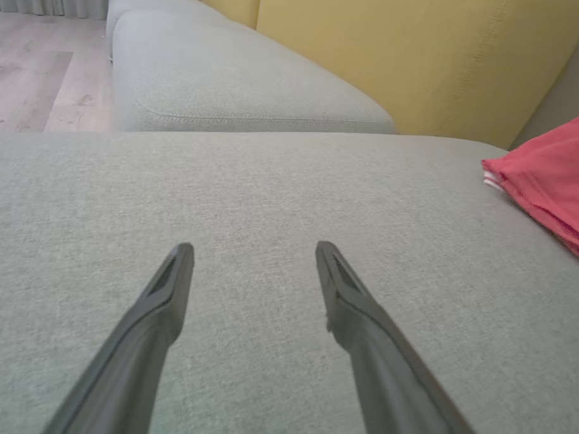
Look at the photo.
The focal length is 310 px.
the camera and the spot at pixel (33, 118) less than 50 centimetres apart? no
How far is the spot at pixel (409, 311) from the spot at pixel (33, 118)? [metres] 1.366 metres
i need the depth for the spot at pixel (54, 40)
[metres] 1.893 metres
